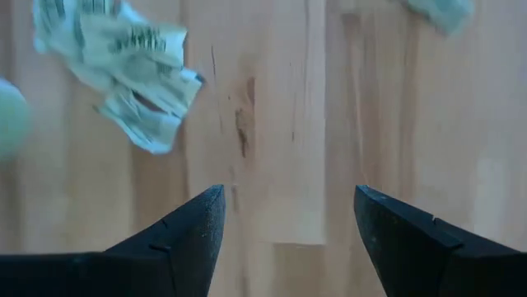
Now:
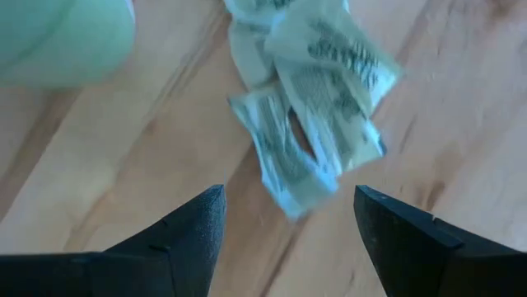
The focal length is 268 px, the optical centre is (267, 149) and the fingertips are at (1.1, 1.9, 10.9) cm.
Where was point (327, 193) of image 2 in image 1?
[179, 126]
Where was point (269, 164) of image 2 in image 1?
[136, 131]
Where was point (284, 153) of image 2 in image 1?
[140, 119]
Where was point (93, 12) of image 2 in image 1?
out of view
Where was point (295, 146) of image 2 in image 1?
[146, 111]
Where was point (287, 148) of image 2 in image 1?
[141, 115]
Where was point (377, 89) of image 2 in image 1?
[169, 48]
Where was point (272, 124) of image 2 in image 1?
[127, 106]
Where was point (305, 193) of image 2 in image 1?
[167, 135]
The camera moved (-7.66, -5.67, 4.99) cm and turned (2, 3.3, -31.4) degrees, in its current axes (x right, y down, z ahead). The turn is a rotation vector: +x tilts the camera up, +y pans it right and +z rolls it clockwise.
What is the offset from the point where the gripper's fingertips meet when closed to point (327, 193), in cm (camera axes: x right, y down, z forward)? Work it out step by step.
In image 1: (179, 126)
Lens distortion: small
With the camera's turn undone = (179, 126) rotated by (-2, -3.3, 31.4) degrees = (186, 87)
Shift in x = 186 − 327 = -141 px
Pixels from centre = 186 − 267 = -81 px
Depth = (focal length × move right − pixels from centre × move ahead) / shift = (268 × (-7.66) − (-81) × 4.99) / (-141) = (-2052.88 − (-404.19)) / (-141) = -1648.69 / (-141) = 11.7 cm
Right of the camera = (x − centre x) × depth / focal length = (327 − 267) × 11.7 / 268 = 2.6 cm
Down from the camera = (y − centre y) × depth / focal length = (193 − 149) × 11.7 / 268 = 1.9 cm
Offset = (right, down, depth) − fingertips = (2.6, 1.9, 11.7) − (1.1, 1.9, 10.9) = (1.5, 0.0, 0.8) cm
Between the fingers? maybe
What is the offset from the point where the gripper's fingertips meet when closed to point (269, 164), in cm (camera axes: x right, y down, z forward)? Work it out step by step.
In image 1: (136, 131)
Lens distortion: small
With the camera's turn undone = (136, 131) rotated by (-2, -3.3, 31.4) degrees = (145, 68)
Shift in x = 145 − 269 = -124 px
Pixels from centre = 145 − 267 = -122 px
Depth = (focal length × move right − pixels from centre × move ahead) / shift = (268 × (-7.66) − (-122) × 4.99) / (-124) = (-2052.88 − (-608.78)) / (-124) = -1444.1 / (-124) = 11.6 cm
Right of the camera = (x − centre x) × depth / focal length = (269 − 267) × 11.6 / 268 = 0.1 cm
Down from the camera = (y − centre y) × depth / focal length = (164 − 149) × 11.6 / 268 = 0.6 cm
Offset = (right, down, depth) − fingertips = (0.1, 0.6, 11.6) − (1.1, 1.9, 10.9) = (-1.0, -1.3, 0.7) cm
Between the fingers? maybe
